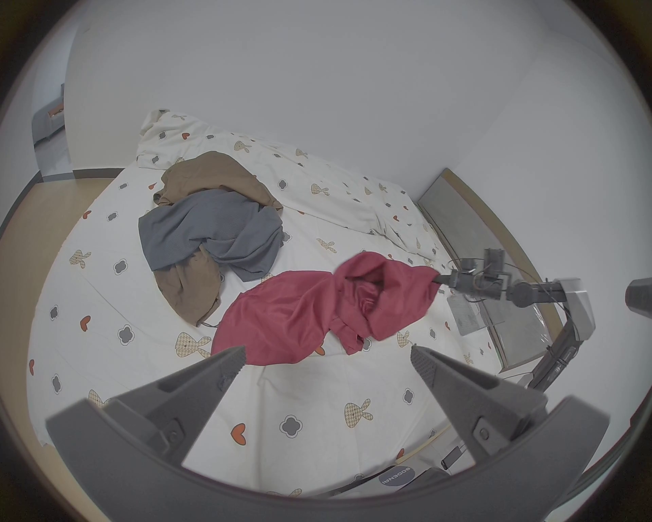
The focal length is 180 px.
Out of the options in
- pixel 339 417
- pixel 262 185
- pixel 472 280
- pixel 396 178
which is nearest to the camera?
pixel 339 417

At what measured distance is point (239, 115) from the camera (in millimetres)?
719

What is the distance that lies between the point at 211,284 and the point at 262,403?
281 mm

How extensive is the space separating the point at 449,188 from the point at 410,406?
1.473m

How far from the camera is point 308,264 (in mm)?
556

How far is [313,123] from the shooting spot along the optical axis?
0.843 m

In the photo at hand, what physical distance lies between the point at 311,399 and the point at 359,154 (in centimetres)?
126.2

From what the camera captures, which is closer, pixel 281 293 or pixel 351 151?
pixel 281 293

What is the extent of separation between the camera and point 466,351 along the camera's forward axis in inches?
24.15

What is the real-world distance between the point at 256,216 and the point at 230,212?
0.211 feet

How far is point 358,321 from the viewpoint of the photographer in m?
0.424

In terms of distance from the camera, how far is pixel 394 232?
823 mm

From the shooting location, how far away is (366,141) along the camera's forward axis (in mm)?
974

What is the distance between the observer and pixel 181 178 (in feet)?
1.180

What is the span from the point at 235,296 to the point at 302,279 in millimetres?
174

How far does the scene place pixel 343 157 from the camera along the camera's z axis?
1041 mm

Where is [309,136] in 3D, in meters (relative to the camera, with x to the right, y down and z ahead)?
(-0.094, -0.739, 0.898)

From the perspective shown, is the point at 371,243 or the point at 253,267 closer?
the point at 253,267

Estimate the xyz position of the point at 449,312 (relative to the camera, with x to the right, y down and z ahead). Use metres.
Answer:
(0.590, 0.244, 0.720)

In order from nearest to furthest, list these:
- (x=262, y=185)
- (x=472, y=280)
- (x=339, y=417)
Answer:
(x=339, y=417) → (x=472, y=280) → (x=262, y=185)

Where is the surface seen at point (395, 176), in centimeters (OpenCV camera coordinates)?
(53.4, -65.9, 121.9)

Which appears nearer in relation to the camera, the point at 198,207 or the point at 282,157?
the point at 198,207

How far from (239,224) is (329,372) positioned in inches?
16.38
